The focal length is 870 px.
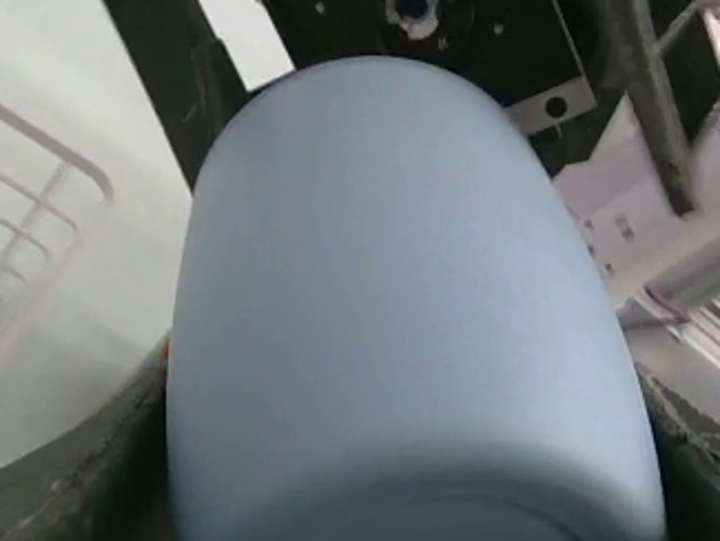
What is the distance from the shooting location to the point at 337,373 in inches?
3.87

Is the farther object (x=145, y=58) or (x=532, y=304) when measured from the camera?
(x=145, y=58)

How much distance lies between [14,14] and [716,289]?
74.2cm

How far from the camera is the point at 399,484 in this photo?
0.090m

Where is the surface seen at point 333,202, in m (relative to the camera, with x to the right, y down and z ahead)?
(-0.004, -0.009, 0.122)

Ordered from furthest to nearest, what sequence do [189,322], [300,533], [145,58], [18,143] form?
[18,143], [145,58], [189,322], [300,533]

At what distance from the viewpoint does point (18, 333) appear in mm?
529

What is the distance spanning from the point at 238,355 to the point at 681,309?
3.169 ft

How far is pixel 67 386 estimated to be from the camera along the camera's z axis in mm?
529

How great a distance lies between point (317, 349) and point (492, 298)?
23 mm

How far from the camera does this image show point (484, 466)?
0.295 feet

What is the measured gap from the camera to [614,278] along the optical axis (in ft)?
1.880

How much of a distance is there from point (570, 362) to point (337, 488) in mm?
32

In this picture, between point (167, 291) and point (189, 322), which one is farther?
point (167, 291)

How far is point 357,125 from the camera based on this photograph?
5.40 inches

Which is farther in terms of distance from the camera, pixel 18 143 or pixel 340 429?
pixel 18 143

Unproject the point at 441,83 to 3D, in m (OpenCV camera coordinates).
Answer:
(0.014, -0.033, 0.151)

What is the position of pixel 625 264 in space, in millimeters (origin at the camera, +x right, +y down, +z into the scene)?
(177, -4, 566)

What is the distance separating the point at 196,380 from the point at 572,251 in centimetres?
5.6

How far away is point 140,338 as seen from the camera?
0.576m

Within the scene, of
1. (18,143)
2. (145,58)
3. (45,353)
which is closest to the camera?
(145,58)

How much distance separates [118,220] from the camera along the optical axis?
616 mm

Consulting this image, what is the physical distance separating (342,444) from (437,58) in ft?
0.546
